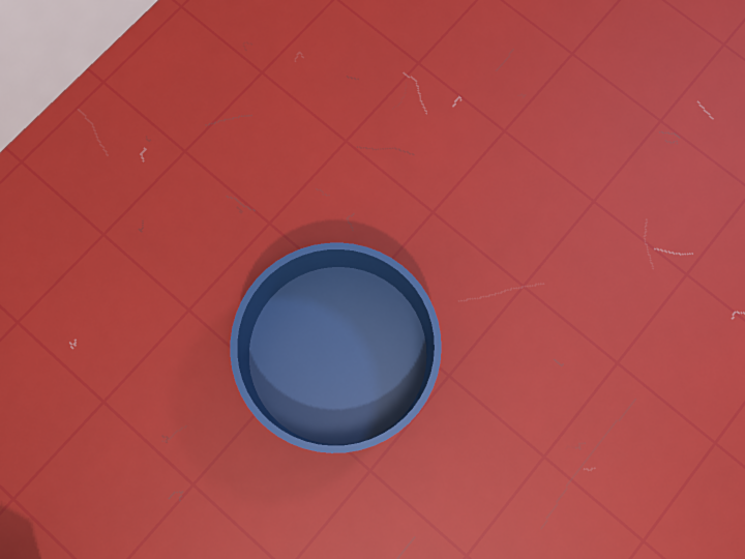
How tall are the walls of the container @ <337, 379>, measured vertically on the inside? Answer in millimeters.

26

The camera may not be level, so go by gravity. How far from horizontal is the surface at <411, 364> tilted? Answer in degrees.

0

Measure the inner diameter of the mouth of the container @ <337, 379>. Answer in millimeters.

65

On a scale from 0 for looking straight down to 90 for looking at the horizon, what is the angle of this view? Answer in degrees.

12

